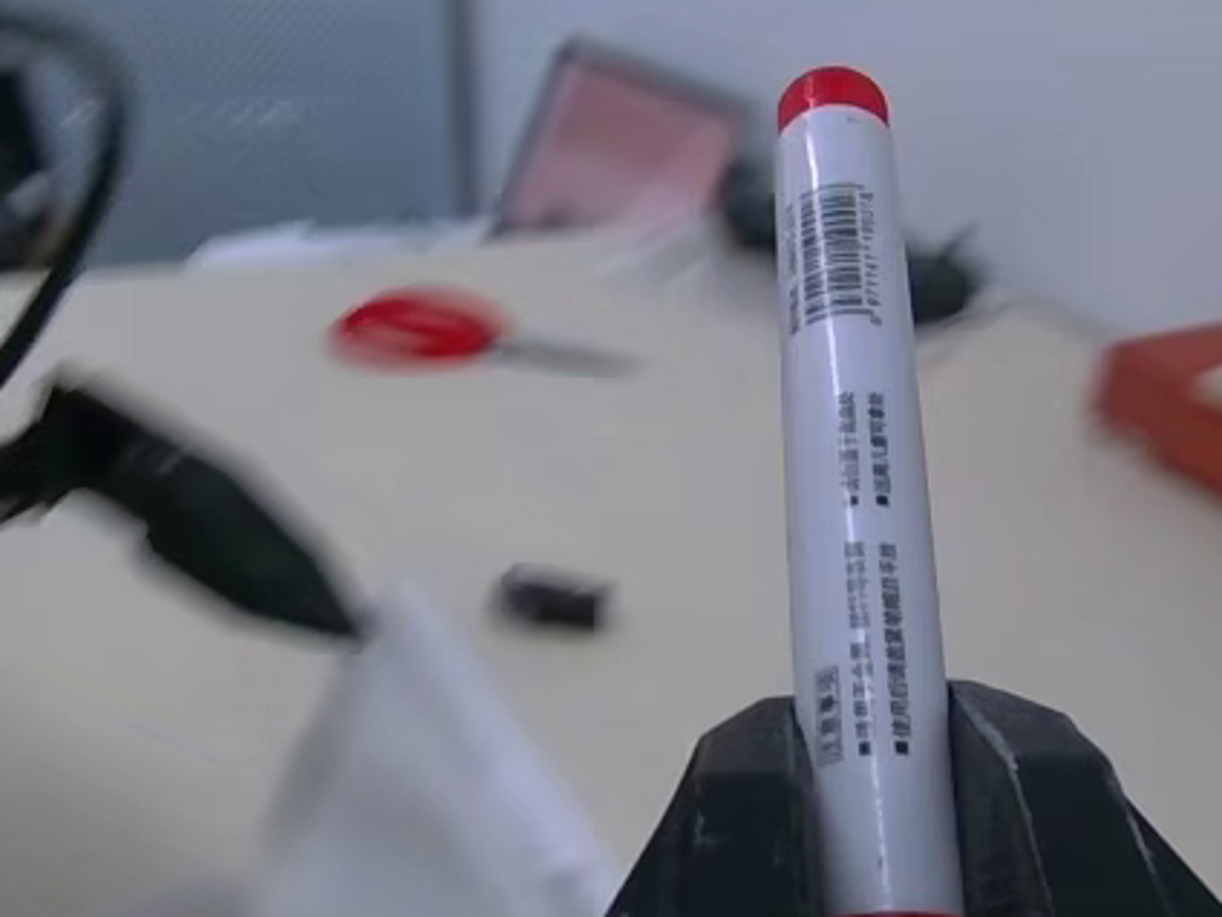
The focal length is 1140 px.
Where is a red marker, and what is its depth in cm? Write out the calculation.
Pixel: (857, 508)
Edge pixels: (797, 692), (943, 680)
Size in pixels = √((943 − 797)² + (692 − 680)²) = 146 px
True size ≈ 1.2 cm
Depth = focal length × true size / size in pixels = 1140 × 1.2 / 146 = 9.4 cm
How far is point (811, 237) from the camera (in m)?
0.119
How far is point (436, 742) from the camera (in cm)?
22.5
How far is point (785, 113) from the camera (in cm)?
13.0
